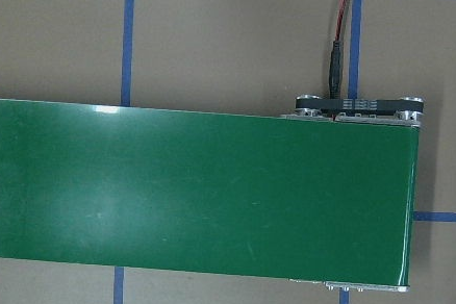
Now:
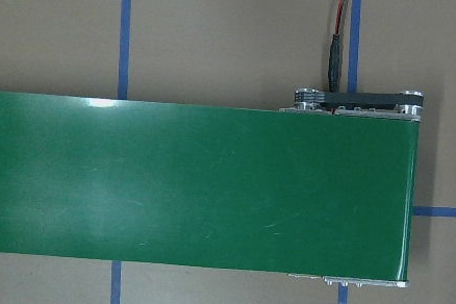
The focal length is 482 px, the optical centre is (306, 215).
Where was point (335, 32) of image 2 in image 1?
[336, 39]
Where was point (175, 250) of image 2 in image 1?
[177, 255]
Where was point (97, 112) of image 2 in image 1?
[101, 120]
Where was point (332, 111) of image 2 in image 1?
[333, 118]
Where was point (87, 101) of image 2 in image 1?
[91, 108]
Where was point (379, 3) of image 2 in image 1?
[379, 10]
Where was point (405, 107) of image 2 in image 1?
[405, 113]
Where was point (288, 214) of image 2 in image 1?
[290, 220]
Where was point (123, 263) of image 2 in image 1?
[126, 269]
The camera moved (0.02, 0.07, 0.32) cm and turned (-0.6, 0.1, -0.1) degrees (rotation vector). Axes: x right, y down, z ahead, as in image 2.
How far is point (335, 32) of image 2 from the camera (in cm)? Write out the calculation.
In image 1: (336, 39)
Lens distortion: small
Corrected for the turn = (336, 39) rotated by (0.6, -0.1, 0.1) degrees = (336, 33)
Shift in x = 336 − 335 = 1 px, too small to triangulate
Depth ≈ 50.2 cm
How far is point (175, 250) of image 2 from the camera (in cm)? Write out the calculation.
In image 1: (177, 255)
Lens distortion: small
Corrected for the turn = (177, 255) rotated by (0.6, -0.1, 0.1) degrees = (176, 250)
Shift in x = 176 − 175 = 1 px, too small to triangulate
Depth ≈ 44.4 cm
